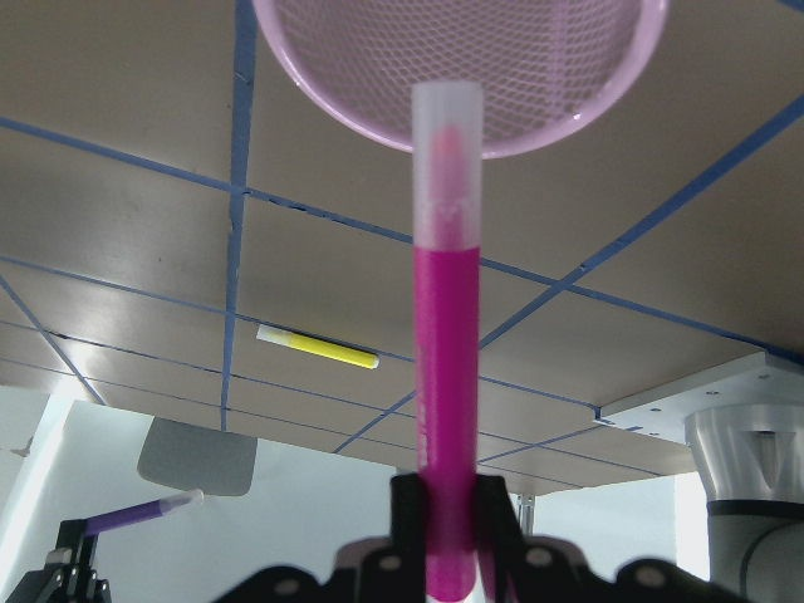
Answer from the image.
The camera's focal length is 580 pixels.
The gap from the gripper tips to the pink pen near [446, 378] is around 4.8 cm.
